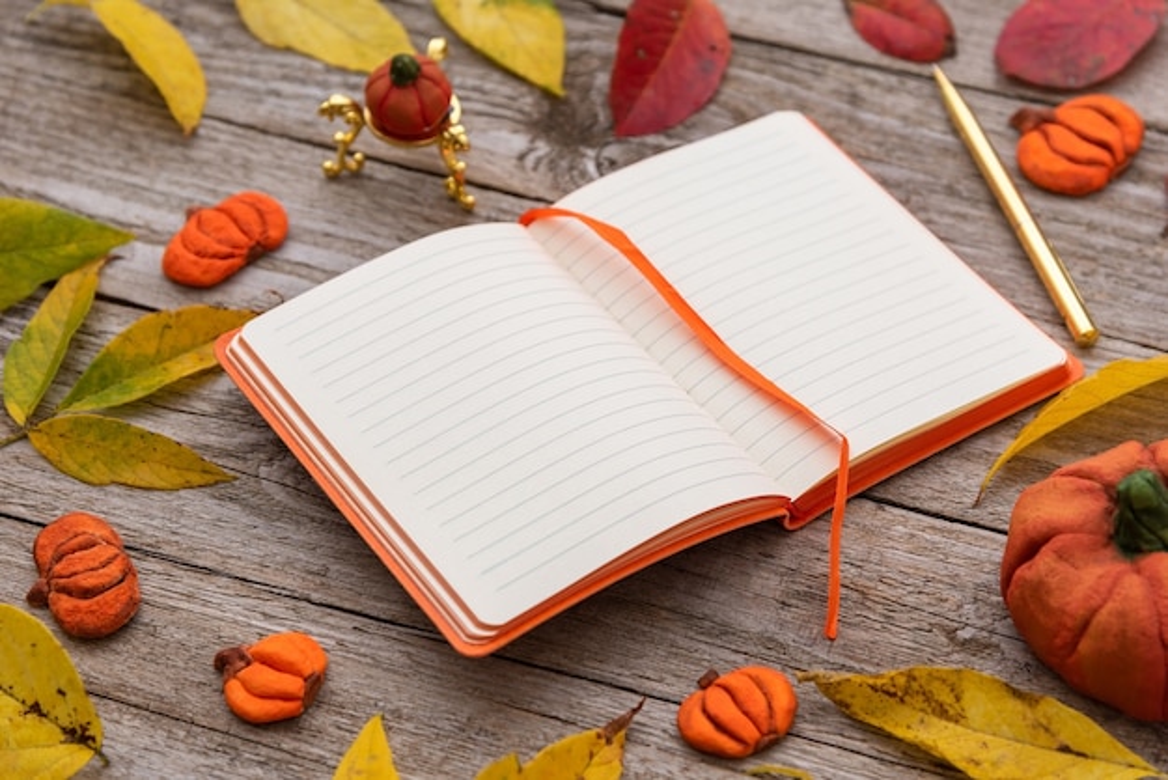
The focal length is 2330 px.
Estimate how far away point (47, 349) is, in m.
0.725
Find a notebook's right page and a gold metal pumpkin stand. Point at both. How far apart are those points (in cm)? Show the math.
Notebook's right page: at (806, 295), depth ≈ 72.7 cm
Gold metal pumpkin stand: at (441, 139), depth ≈ 77.3 cm
Offset in the image plane ≈ 12.9 cm
Depth offset = 77.3 − 72.7 = 4.6 cm
Straight-line distance = √(offset in the image plane² + depth offset²) = √(12.9² + 4.6²) = 13.7 cm
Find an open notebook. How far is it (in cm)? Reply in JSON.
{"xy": [622, 389], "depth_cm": 68.9}
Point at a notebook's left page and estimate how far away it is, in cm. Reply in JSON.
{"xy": [489, 418], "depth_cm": 68.2}
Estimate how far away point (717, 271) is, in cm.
73.3
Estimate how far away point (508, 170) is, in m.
0.804
